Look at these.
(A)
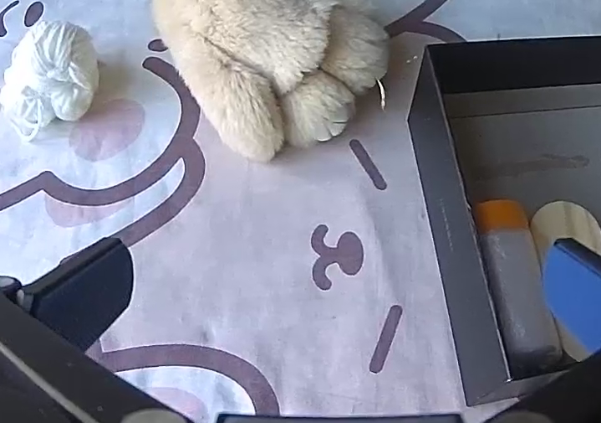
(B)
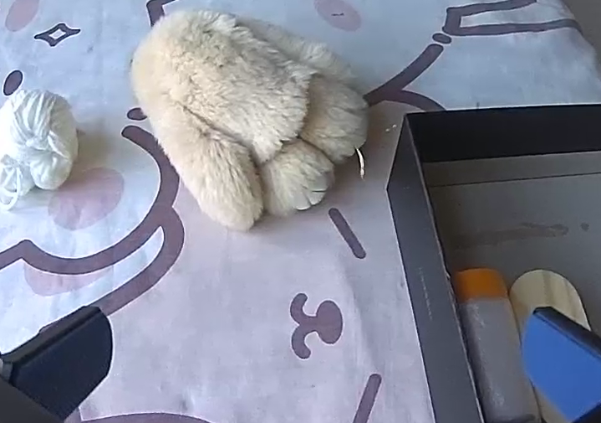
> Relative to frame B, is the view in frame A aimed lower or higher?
lower
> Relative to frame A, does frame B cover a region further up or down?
up
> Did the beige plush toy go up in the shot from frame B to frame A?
yes
